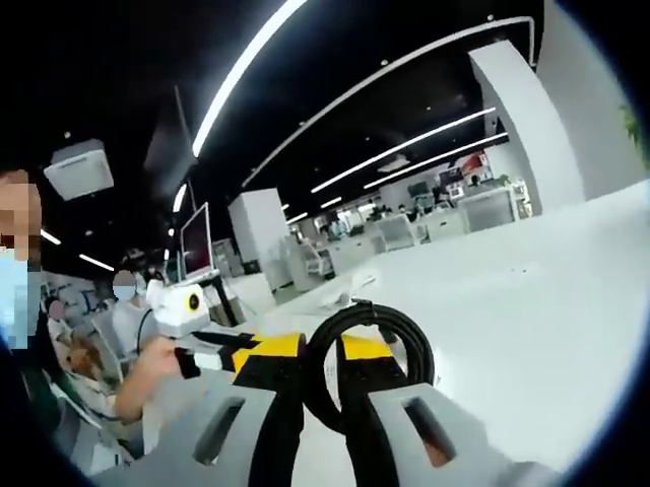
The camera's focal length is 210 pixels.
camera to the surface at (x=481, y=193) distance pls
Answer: 113.4 cm
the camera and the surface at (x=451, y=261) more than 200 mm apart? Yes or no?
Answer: Yes
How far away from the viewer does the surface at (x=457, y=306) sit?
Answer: 30.9 cm
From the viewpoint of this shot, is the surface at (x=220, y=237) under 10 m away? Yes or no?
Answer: Yes
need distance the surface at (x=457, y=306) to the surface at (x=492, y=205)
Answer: 125.4 cm
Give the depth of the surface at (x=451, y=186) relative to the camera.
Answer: 427.7 cm
